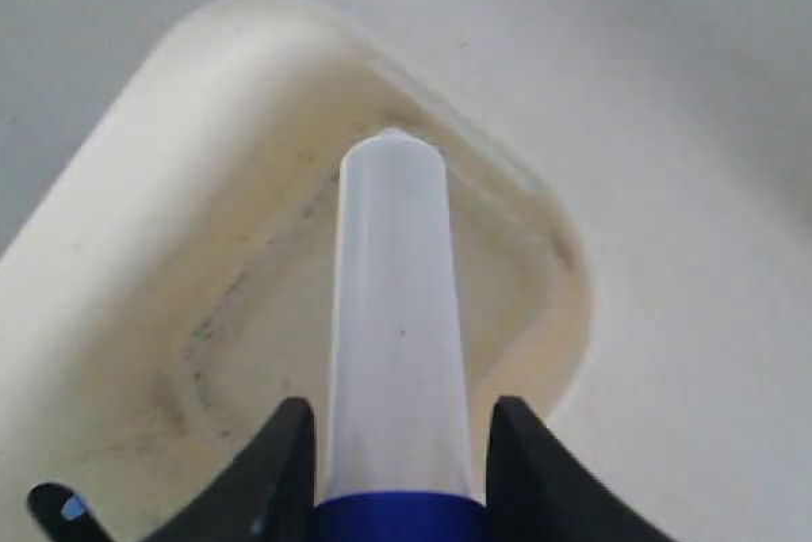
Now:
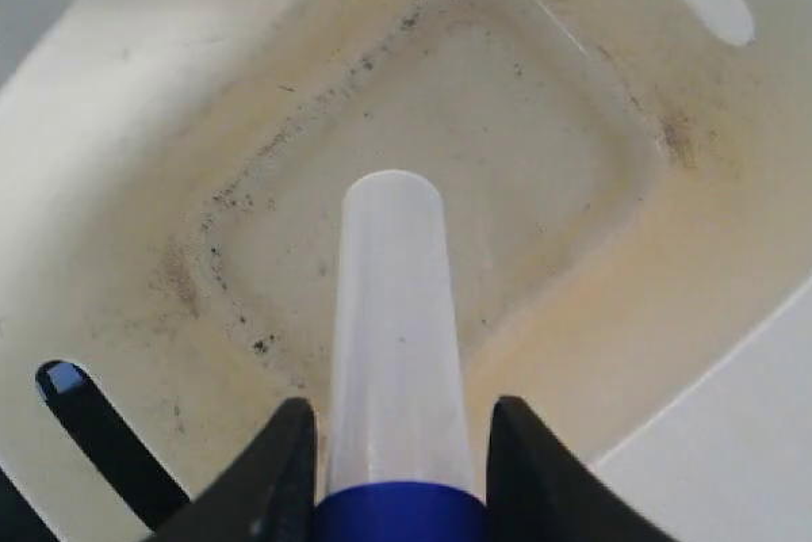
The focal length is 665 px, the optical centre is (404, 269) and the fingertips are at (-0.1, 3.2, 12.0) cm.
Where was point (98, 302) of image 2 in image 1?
[88, 431]
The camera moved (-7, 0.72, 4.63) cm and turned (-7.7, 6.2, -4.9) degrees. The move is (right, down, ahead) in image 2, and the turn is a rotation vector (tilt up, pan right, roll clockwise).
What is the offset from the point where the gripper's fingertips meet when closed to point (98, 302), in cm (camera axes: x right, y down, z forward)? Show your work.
In image 1: (88, 431)
Lens distortion: small
Without the rotation = (88, 431) rotated by (7.7, -6.2, 4.9) degrees = (-7, 314)
Parallax in x = -7 - 98 = -105 px
Pixels from centre = -7 - 404 = -411 px
Depth = (focal length * move right - pixels from centre * move ahead) / parallax = (665 * (-7) - (-411) * 4.63) / (-105) = (-4655 - (-1902.93)) / (-105) = -2752.07 / (-105) = 26.2 cm
Right of the camera = (x - centre x) * depth / focal length = (98 - 404) * 26.2 / 665 = -12.1 cm
Down from the camera = (y - centre y) * depth / focal length = (302 - 269) * 26.2 / 665 = 1.3 cm
Offset = (right, down, depth) - fingertips = (-12.1, 1.3, 26.2) - (-0.1, 3.2, 12.0) = (-12.0, -1.9, 14.2) cm
Between the fingers? no
